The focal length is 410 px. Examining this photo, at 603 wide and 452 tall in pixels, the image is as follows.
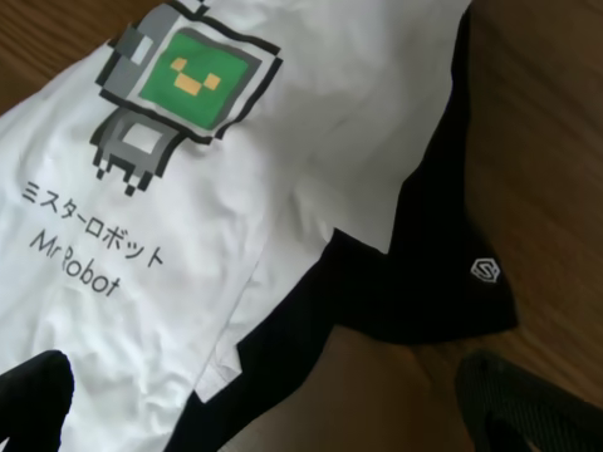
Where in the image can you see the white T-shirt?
(112, 263)

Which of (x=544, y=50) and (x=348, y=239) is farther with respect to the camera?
(x=544, y=50)

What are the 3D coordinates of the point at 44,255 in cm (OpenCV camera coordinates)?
(-17.2, 2.0, 25.7)

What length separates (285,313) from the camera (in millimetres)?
259

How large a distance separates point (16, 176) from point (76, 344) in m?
0.122

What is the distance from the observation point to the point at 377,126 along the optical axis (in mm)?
249

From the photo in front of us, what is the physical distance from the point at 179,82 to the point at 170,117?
25 millimetres

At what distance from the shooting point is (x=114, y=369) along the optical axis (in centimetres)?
24.7

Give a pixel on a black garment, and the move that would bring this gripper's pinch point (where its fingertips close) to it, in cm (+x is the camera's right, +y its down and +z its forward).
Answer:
(412, 289), offset (7.9, 0.6, 16.9)

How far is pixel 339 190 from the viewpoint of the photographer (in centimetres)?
23.2

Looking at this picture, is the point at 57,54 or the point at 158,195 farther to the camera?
the point at 57,54

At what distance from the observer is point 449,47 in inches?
10.91

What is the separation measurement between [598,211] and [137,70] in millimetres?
328

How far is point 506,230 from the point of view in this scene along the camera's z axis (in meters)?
0.288

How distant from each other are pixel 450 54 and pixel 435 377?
213mm

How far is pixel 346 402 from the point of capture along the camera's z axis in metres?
0.271

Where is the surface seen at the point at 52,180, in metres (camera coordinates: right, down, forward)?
(-0.169, -0.031, 0.262)

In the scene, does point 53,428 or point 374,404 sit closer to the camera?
point 53,428

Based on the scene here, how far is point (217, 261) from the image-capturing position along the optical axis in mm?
248
